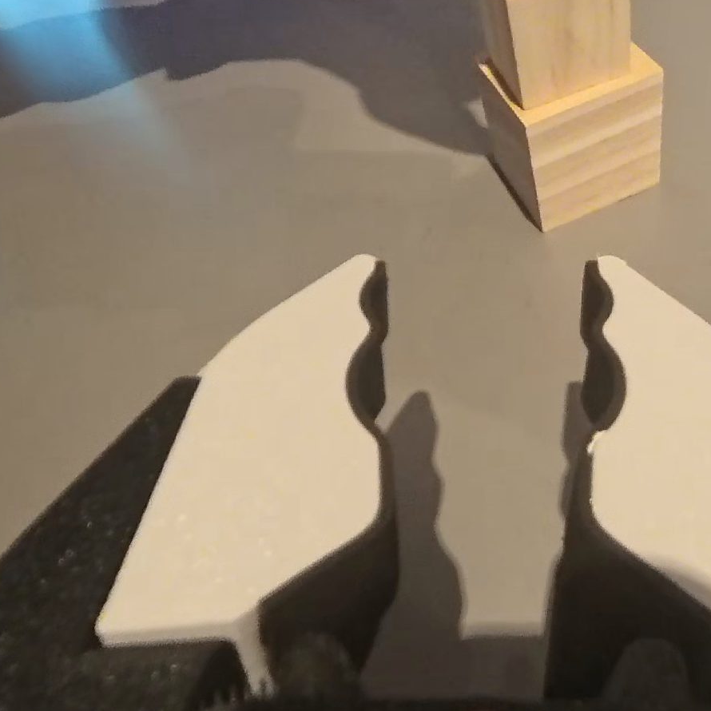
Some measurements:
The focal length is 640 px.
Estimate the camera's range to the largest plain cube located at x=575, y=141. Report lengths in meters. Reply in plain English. The distance between the lens and the largest plain cube located at x=575, y=141 is 0.206 m.
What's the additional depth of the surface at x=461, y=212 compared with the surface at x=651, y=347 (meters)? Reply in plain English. Relative to the surface at x=651, y=347, the surface at x=461, y=212 is further back by 0.165 m.
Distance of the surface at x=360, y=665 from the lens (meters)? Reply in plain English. The surface at x=360, y=665 sits 0.174 m from the camera.
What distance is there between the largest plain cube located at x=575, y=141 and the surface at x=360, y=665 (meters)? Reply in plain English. The real-world distance between the largest plain cube located at x=575, y=141 and the surface at x=360, y=665 is approximately 0.172 m.
